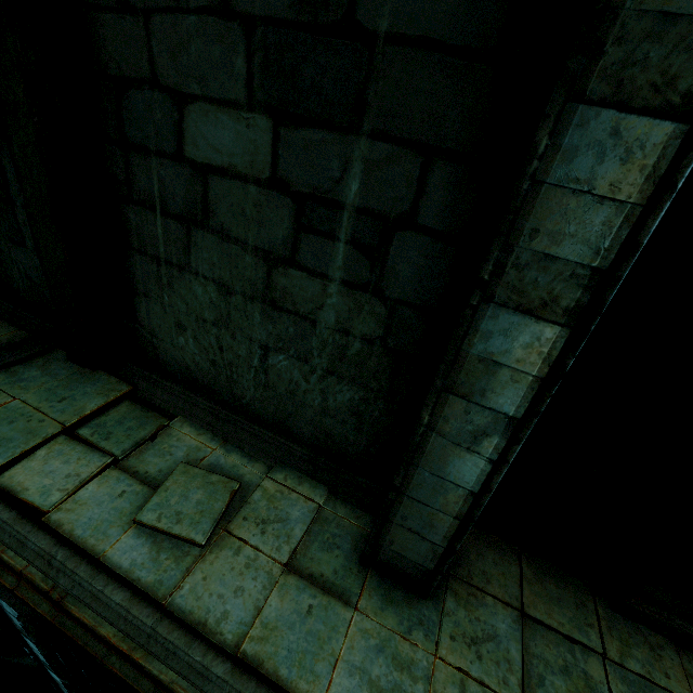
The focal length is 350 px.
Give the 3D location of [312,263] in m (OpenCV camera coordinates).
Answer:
(-0.35, -0.85, 3.55)

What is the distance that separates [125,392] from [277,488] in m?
2.74

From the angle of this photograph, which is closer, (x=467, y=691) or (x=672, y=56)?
(x=672, y=56)

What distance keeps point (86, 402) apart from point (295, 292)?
345 centimetres

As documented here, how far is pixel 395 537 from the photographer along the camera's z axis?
344 cm

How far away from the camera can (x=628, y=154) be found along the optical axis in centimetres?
182

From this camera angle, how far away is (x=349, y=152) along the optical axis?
9.70ft

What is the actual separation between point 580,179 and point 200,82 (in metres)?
3.30

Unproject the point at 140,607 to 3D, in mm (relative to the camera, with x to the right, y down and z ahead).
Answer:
(-1762, 2233, 2959)

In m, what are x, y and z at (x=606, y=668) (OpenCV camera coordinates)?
(2.53, 3.13, 3.37)

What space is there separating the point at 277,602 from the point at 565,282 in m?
3.65

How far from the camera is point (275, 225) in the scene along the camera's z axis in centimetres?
353

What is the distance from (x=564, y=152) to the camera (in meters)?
1.91

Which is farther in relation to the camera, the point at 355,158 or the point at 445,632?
the point at 445,632

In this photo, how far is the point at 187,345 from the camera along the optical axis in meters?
4.86

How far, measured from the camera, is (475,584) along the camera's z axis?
3781 mm

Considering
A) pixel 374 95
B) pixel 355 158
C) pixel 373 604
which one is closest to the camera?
pixel 374 95

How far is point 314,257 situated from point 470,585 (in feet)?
12.8

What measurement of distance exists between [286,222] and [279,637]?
3836mm

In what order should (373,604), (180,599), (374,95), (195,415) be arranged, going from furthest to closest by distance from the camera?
1. (195,415)
2. (373,604)
3. (180,599)
4. (374,95)

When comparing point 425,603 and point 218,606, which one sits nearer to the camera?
point 218,606

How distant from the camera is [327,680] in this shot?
289cm

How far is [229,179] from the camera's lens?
3.51m
